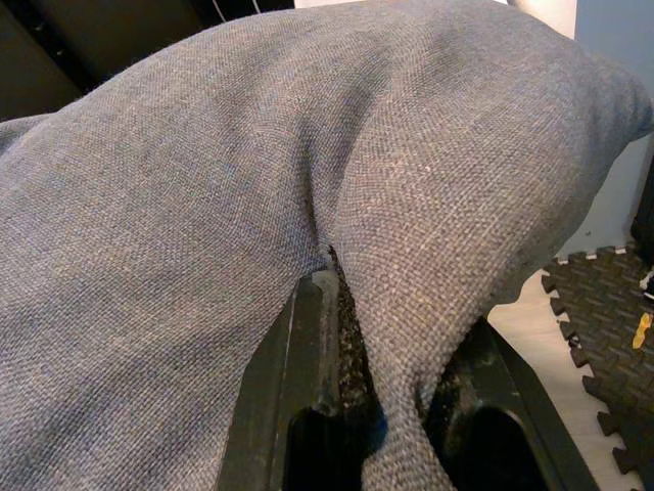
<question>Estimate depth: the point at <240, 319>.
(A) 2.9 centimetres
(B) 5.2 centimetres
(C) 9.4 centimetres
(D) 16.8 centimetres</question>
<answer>C</answer>
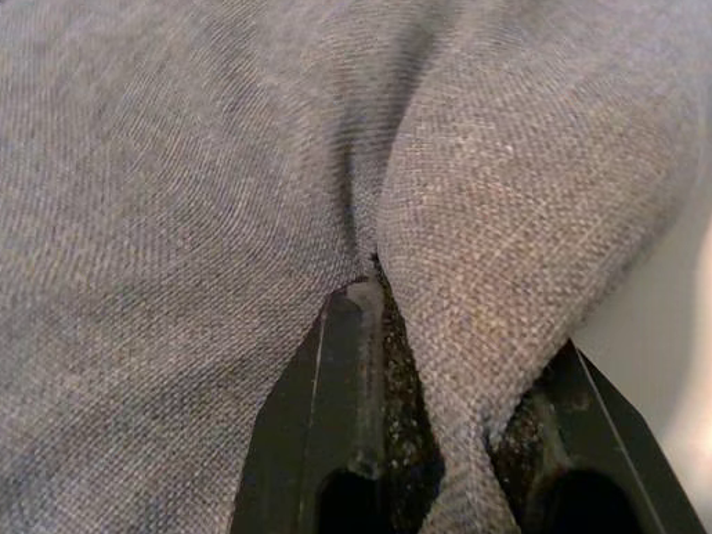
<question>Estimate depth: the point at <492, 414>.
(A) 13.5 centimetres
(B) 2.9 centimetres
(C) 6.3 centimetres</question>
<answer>C</answer>
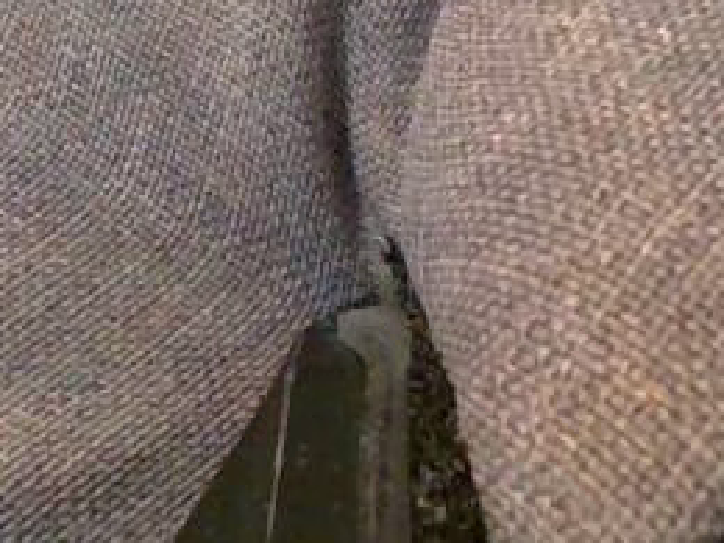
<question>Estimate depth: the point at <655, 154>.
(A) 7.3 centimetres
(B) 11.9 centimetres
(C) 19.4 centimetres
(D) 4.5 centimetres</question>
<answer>A</answer>
